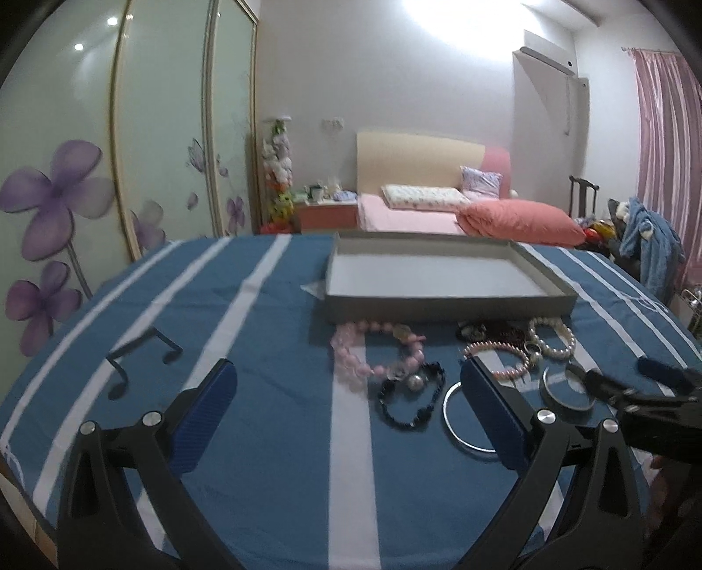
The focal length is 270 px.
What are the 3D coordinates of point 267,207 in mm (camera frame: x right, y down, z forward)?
(-711, -664, 2164)

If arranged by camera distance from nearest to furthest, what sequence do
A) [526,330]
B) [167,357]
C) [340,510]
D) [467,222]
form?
[340,510]
[167,357]
[526,330]
[467,222]

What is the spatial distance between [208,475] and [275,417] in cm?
6.9

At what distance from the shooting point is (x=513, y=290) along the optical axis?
33.4 centimetres

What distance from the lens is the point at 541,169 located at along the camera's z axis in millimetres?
2111

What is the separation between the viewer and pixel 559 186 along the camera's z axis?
217.7 cm

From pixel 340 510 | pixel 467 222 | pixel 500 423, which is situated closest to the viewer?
pixel 500 423

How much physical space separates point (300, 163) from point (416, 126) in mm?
1053

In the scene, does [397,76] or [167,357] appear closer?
[167,357]

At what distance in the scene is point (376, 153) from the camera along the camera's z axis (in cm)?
205.0

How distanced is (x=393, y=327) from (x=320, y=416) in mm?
117

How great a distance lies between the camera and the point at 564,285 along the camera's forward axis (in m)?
0.288

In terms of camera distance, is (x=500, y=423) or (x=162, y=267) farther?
(x=162, y=267)

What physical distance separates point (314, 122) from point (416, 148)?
0.890m

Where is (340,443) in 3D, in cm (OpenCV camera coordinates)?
(-0.7, 10.7, 15.9)

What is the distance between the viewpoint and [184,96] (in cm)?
91.1

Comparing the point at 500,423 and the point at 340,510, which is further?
the point at 340,510

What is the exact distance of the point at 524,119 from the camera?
188.1cm

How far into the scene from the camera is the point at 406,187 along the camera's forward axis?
2089mm

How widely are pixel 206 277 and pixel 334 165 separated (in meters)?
2.048

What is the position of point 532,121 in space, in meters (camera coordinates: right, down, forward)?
(1.828, -1.654, 1.881)

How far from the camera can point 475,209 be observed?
1384 mm

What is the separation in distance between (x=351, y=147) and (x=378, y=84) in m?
0.633
